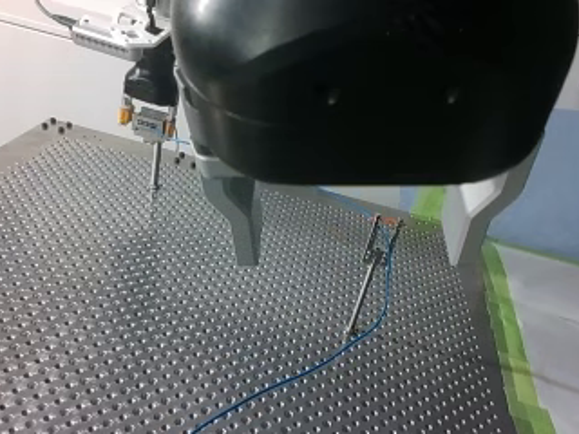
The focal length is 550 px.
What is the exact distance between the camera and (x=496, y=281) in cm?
88.3

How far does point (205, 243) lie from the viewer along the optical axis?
31.24 inches

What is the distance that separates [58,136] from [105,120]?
0.553m

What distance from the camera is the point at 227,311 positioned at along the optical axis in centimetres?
66.9

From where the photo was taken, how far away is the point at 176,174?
0.964 m

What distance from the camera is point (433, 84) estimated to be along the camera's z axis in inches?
3.75

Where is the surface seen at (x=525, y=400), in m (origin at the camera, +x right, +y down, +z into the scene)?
(0.282, 0.220, 0.643)

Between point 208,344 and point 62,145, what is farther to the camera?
point 62,145

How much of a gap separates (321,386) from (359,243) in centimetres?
33.9

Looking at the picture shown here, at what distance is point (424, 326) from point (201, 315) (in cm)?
29.7

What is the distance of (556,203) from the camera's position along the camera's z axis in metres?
1.204

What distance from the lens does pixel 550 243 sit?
1.142 metres

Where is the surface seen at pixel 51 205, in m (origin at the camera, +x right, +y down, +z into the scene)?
(-0.334, -0.016, 0.792)

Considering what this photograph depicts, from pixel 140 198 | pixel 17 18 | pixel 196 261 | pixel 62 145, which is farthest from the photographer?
pixel 17 18

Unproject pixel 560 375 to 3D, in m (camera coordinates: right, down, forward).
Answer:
(0.356, 0.209, 0.707)

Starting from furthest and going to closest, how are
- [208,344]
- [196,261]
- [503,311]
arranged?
[503,311], [196,261], [208,344]

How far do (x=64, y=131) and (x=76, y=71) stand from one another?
528 mm

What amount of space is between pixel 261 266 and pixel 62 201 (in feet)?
0.993

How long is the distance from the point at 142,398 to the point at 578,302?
719 mm

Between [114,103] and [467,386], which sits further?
[114,103]

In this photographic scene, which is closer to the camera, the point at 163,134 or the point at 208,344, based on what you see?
the point at 208,344

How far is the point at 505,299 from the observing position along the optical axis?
0.839 m

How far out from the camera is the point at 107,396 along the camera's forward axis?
0.525 metres
